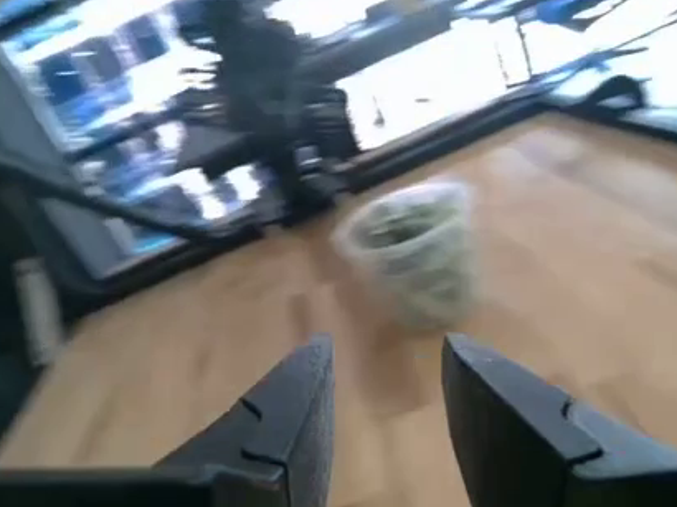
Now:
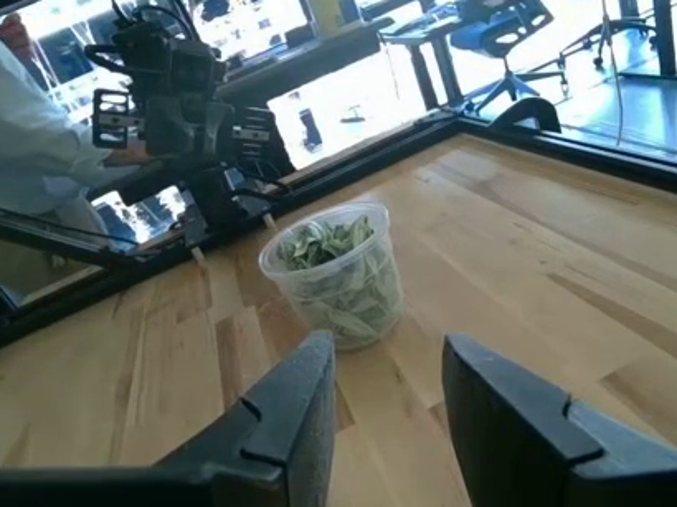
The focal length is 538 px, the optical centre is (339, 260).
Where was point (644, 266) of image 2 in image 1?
out of view
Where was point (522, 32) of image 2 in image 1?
[602, 7]
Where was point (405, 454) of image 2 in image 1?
hidden
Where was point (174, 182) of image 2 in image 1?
[252, 159]
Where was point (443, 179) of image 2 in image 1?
[524, 159]
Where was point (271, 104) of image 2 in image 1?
[341, 83]
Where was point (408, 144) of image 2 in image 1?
[488, 123]
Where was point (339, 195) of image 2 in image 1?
[416, 174]
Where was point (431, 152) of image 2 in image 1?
[512, 131]
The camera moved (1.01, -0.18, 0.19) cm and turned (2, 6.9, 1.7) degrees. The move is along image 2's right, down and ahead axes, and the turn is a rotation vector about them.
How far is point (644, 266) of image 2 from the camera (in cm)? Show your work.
Match in image 1: out of view, so can't triangulate
Depth by eye ≈ 37.7 cm
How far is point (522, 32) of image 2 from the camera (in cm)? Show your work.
Match in image 1: (602, 7)
Lens distortion: small
Without the rotation = (602, 7) rotated by (-2, -6.9, -1.7) degrees = (516, 35)
Disparity in x = 516 - 522 = -6 px, too small to triangulate
Depth by eye ≈ 288.3 cm
